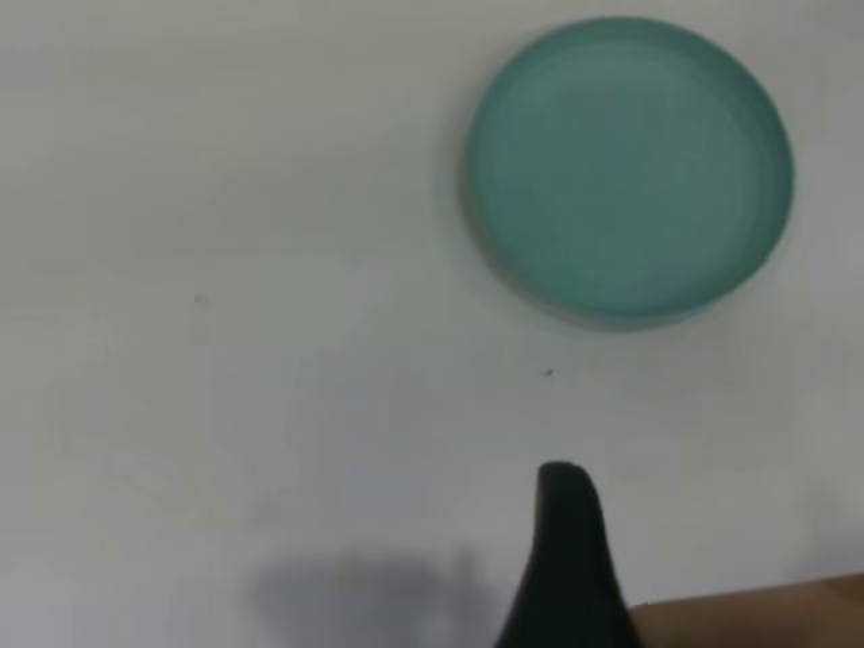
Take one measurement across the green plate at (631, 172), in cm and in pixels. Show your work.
Actual size ≈ 20.3 cm
Edge pixels: (467, 168), (793, 168)
Size in pixels = 793 − 467 = 326 px
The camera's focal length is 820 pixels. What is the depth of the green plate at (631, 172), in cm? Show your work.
Distance from the camera = focal length × actual size / size in pixels = 820 × 20.3 / 326 = 51.1 cm
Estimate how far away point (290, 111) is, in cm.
52.3
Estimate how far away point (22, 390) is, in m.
0.47
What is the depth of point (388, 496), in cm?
47.1
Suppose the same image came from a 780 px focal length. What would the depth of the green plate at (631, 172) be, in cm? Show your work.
Distance from the camera = focal length × actual size / size in pixels = 780 × 20.3 / 326 = 48.6 cm
